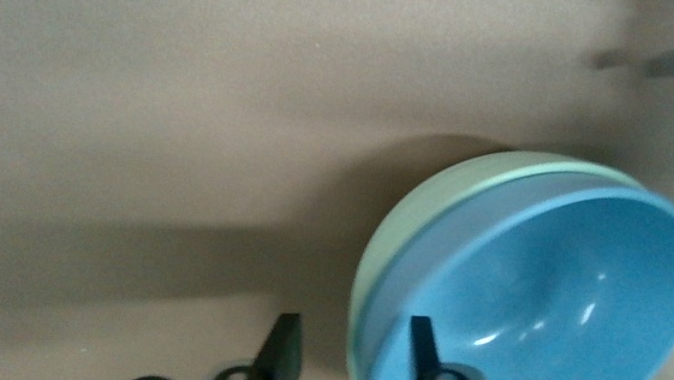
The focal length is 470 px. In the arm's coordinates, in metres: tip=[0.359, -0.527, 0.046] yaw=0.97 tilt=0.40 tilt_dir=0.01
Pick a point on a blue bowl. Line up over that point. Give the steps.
Blue bowl: pixel (556, 279)
Spot straight below the gripper: (354, 358)
Gap right in the image ≈ 0.102 m
Gap up in the image ≈ -0.007 m, after correcting for the viewing angle (in raw pixels, the point is above the landing spot)
Image right, in the arm's axes = (cos(yaw), sin(yaw)) = (cos(0.97), sin(0.97)) = (0.565, 0.825)
Image up, in the arm's axes = (-sin(yaw), cos(yaw)) = (-0.825, 0.565)
Move = gap right · image right + gap up · image up = 0.102 · (0.565, 0.825) + (-0.007) · (-0.825, 0.565) = (0.063, 0.080) m
New position = tip + move = (0.359, -0.527) + (0.063, 0.080) = (0.422, -0.447) m
Distance to move = √(0.063² + 0.080²) = 0.102 m
Lined up before moving (within 0.02 m)? 0.102 ≥ 0.02, so no
